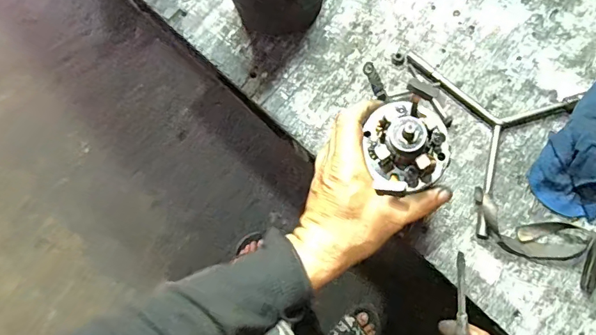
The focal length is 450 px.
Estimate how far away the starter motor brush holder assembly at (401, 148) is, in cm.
37.1
